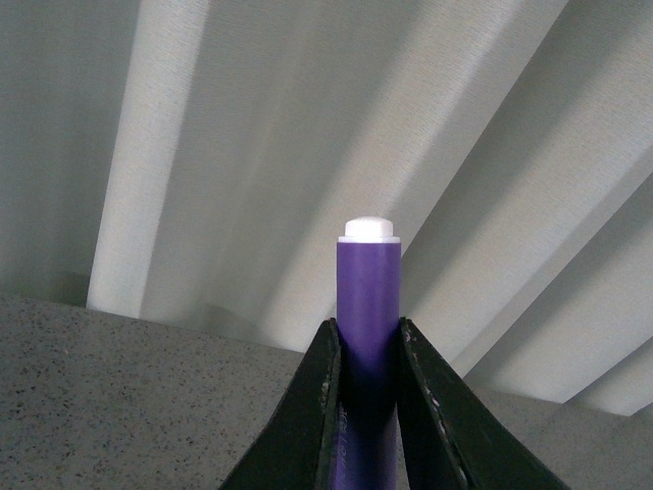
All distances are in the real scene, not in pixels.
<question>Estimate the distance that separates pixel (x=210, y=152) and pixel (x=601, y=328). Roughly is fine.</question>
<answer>Around 44cm, point to point.</answer>
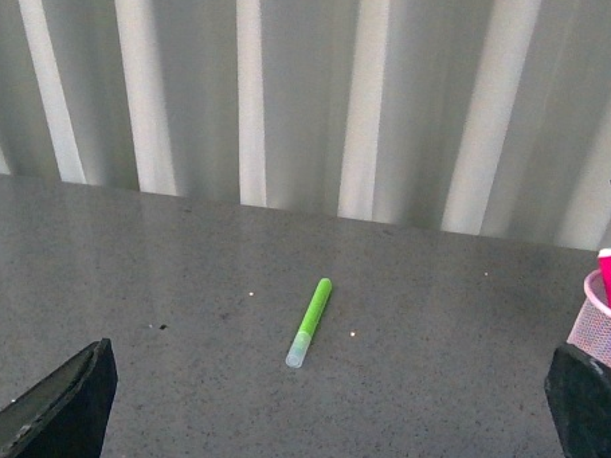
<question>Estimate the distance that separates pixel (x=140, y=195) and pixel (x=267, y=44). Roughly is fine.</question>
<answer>Around 29cm, point to point.</answer>
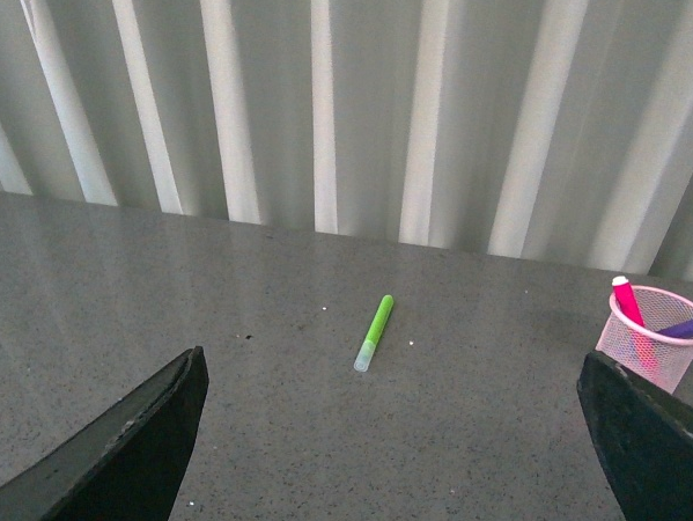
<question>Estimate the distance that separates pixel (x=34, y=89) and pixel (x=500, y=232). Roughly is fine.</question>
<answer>Around 81cm, point to point.</answer>
